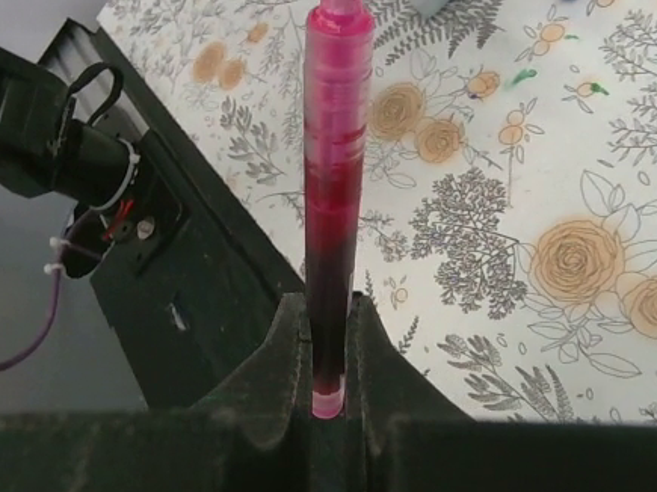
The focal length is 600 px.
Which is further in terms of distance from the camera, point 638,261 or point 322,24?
point 638,261

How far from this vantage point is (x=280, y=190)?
15.74 inches

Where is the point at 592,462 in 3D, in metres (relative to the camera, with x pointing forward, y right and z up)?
(0.033, 0.015, -0.012)

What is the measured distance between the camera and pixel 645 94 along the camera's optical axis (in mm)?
270

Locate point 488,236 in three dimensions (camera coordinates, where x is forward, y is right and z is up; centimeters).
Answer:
(29.7, 8.1, 0.5)

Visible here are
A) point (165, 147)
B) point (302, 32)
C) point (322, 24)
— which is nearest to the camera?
point (322, 24)

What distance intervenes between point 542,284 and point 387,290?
8.5 centimetres

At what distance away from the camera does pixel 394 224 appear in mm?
335

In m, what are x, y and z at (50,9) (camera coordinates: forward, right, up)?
(0.691, -0.327, 0.278)

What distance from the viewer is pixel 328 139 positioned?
91 mm

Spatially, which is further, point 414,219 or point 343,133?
point 414,219

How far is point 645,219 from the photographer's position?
0.254m

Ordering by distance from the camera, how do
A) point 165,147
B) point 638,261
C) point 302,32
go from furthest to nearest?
point 165,147
point 302,32
point 638,261

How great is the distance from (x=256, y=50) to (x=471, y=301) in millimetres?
283

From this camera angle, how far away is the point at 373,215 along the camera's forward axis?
346 mm

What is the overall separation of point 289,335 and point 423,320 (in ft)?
0.658

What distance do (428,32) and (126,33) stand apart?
385mm

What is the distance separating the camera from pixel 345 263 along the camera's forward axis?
112 millimetres

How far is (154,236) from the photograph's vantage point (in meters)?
0.466

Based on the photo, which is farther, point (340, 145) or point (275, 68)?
point (275, 68)

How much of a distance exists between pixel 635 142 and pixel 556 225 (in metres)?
0.051

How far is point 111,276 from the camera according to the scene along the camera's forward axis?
19.32 inches

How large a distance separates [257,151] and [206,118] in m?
0.080
